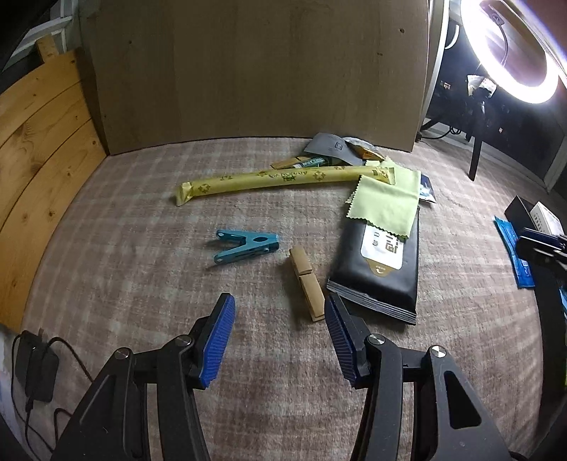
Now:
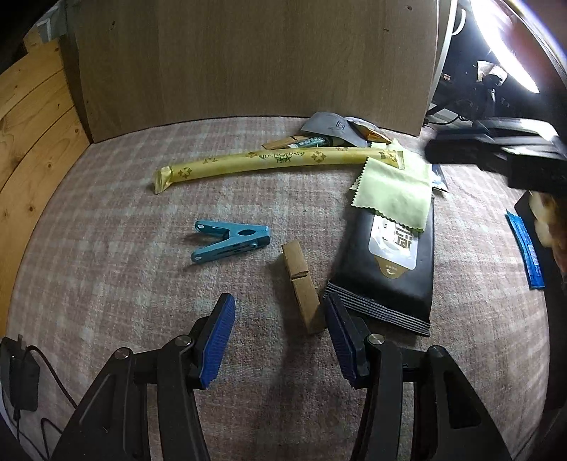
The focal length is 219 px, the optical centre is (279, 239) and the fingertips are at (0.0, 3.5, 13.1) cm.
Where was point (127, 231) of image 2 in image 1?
[153, 237]
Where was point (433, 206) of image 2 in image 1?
[418, 215]
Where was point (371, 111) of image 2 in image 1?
[367, 131]
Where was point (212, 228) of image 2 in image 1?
[231, 235]
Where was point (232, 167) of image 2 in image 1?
[245, 185]
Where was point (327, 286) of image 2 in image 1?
[327, 283]
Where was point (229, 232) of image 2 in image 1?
[245, 239]
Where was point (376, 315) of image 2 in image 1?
[369, 306]
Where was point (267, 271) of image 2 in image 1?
[277, 271]
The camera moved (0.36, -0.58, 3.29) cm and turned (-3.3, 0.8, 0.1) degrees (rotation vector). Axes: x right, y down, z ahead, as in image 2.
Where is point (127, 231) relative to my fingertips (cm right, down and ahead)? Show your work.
In image 1: (153, 237)
Lens distortion: too large to triangulate
Depth ≈ 15.6 cm
Right of the camera ≈ -13.2 cm
Down from the camera ≈ -0.7 cm
Offset = (right, down, depth) - fingertips = (-13.2, -0.7, 15.6) - (0.0, 3.5, 13.1) = (-13.2, -4.2, 2.5) cm
Is that point where the fingertips would close? no
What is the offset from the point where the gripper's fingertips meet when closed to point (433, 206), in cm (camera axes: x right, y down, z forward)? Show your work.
In image 1: (418, 215)
Lens distortion: too large to triangulate
Depth ≈ 16.5 cm
Right of the camera ≈ 14.3 cm
Down from the camera ≈ -3.1 cm
Offset = (right, down, depth) - fingertips = (14.3, -3.1, 16.5) - (0.0, 3.5, 13.1) = (14.3, -6.6, 3.4) cm
Is that point where the fingertips would close? no
